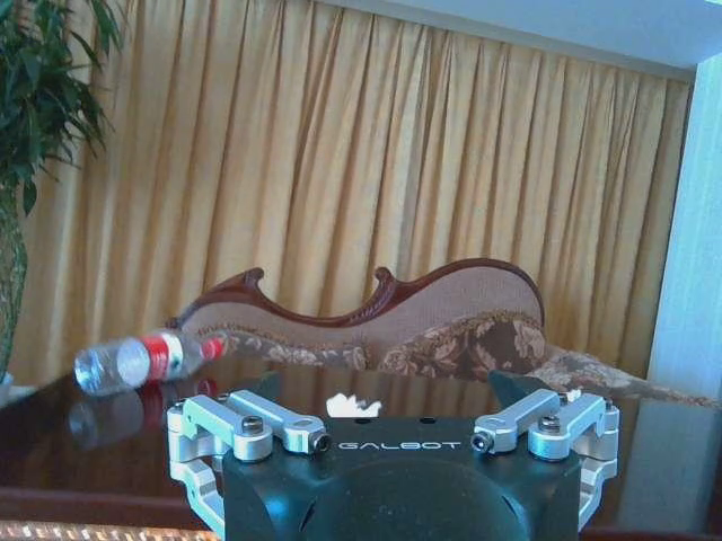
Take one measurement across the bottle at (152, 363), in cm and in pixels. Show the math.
Real size ≈ 6.1 cm
Edge pixels: (146, 336), (156, 381)
Size in the image = √((156 − 146)² + (381 − 336)²) = 46 px
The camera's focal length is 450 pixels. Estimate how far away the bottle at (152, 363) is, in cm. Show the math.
Distance = focal length × real size / size in the image = 450 × 6.1 / 46 = 59.7 cm
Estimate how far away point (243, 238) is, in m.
2.443
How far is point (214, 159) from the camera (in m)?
2.370
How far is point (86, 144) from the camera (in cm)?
227.3
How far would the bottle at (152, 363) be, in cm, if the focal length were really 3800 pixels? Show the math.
Distance = focal length × real size / size in the image = 3800 × 6.1 / 46 = 503.9 cm
